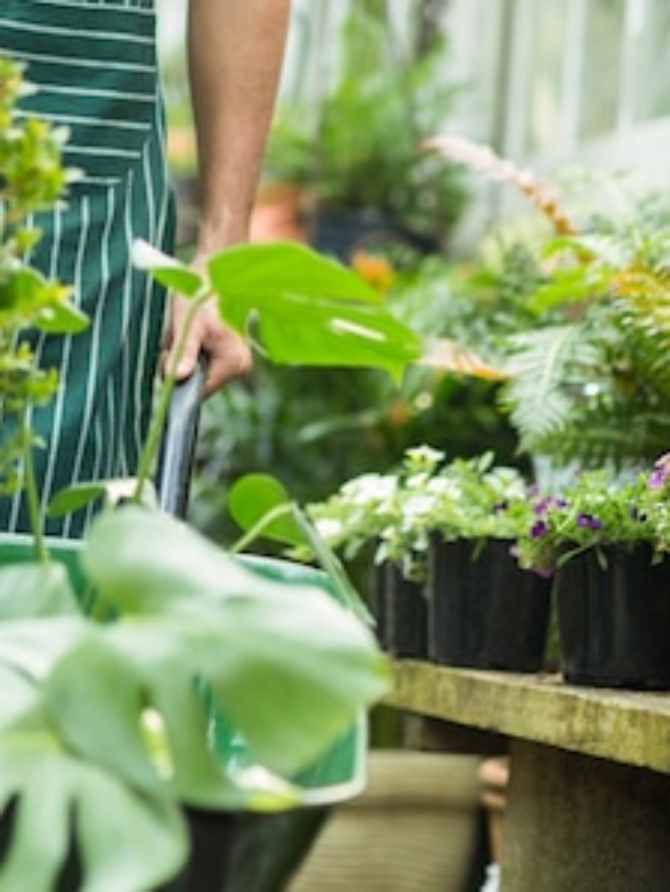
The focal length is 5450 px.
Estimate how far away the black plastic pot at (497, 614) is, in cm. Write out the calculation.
Opposite edges: (489, 539), (489, 671)
Physical size ≈ 16.2 cm
Size in pixels = 671 − 539 = 132 px
Depth = focal length × physical size ÷ size in pixels = 5450 × 16.2 ÷ 132 = 668.9 cm
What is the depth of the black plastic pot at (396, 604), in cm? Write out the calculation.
Opposite edges: (398, 564), (402, 659)
Physical size ≈ 12.5 cm
Size in pixels = √((402 − 398)² + (659 − 564)²) = 95 px
Depth = focal length × physical size ÷ size in pixels = 5450 × 12.5 ÷ 95 = 717.1 cm
